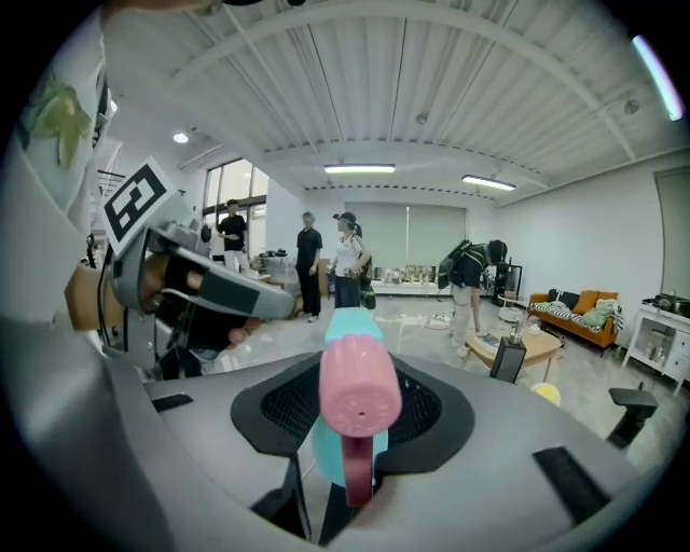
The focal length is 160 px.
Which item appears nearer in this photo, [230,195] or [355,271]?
[355,271]

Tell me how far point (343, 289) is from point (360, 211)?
9.671ft

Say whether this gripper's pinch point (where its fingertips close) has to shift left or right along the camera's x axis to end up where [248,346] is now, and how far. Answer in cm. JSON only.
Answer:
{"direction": "left", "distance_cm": 122.3}

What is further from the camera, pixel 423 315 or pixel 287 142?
pixel 423 315

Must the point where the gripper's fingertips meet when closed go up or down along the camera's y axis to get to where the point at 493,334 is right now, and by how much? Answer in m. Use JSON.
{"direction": "down", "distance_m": 0.436}

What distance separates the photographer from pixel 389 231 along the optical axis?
4.091 m

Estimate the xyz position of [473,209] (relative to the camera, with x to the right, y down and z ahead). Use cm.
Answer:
(327.6, -173.2, 356.4)

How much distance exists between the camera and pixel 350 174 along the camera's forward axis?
10.183 feet

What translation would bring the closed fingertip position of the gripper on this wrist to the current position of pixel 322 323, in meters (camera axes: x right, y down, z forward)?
(-0.426, 0.716, 2.348)

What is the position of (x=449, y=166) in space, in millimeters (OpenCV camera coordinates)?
(1840, -2027, 2447)

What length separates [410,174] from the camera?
2.975 metres

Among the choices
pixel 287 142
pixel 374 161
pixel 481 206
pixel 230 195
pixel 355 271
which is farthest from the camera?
pixel 230 195

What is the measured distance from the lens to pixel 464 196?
3.559 m

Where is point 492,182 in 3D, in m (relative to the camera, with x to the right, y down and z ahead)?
(2.432, -1.584, 2.047)

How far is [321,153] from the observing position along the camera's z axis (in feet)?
7.064

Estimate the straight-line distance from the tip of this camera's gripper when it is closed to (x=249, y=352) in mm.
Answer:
2042

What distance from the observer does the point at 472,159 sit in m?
1.852

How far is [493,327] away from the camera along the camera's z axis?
6.727ft

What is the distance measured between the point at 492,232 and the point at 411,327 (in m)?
3.682

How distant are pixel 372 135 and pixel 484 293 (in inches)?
172.46

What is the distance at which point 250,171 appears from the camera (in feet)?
14.255

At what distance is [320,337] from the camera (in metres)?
2.027

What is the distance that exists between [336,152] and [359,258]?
179.6 cm

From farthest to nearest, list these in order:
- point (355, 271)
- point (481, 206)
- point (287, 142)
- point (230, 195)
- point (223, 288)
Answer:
1. point (230, 195)
2. point (481, 206)
3. point (287, 142)
4. point (355, 271)
5. point (223, 288)

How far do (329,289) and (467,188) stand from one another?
14.078ft

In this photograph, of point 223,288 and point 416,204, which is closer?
point 223,288

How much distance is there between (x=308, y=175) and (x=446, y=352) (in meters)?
3.928
